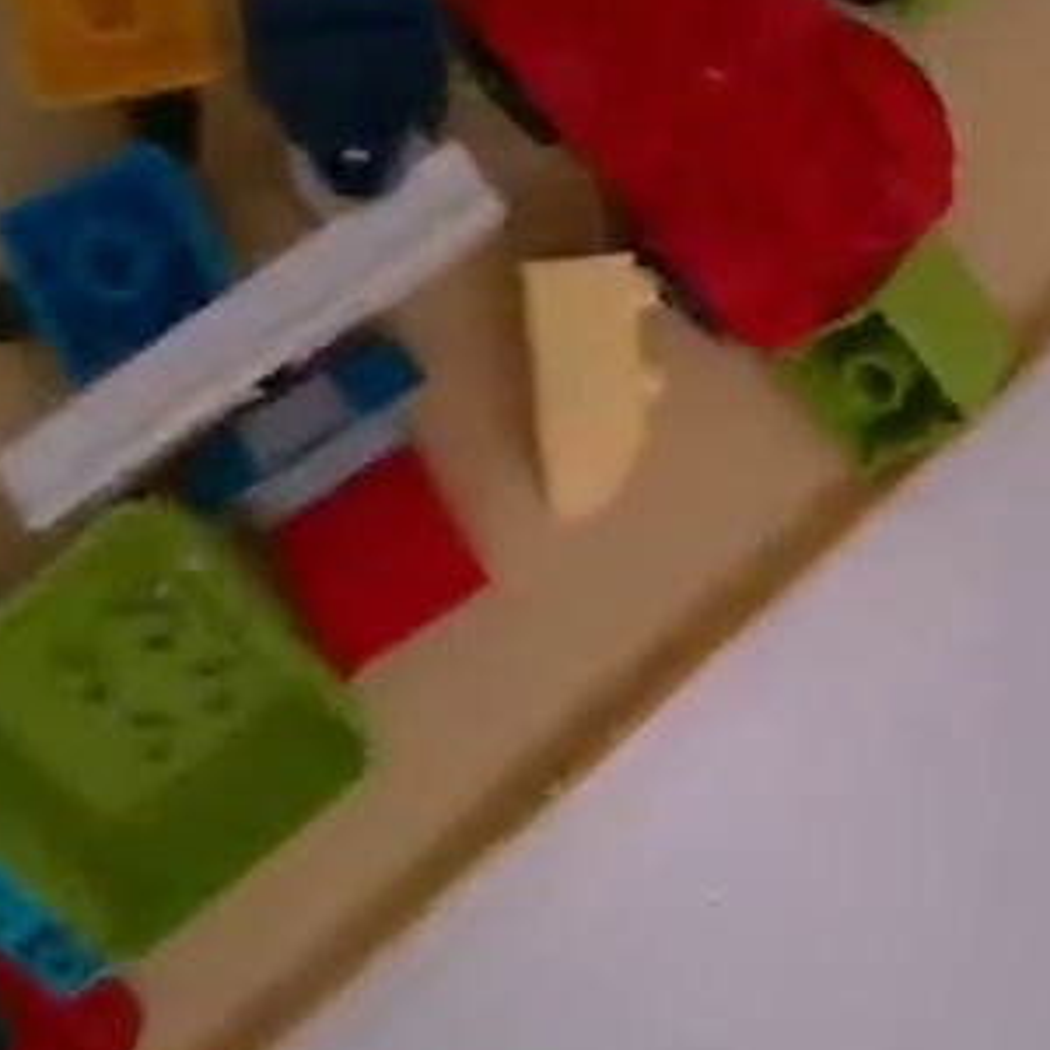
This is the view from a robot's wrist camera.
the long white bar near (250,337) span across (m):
0.017
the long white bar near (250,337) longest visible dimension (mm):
98
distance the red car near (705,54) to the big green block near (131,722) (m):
0.158
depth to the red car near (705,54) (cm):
24.6
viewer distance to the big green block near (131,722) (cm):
24.5
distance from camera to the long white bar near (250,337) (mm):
232
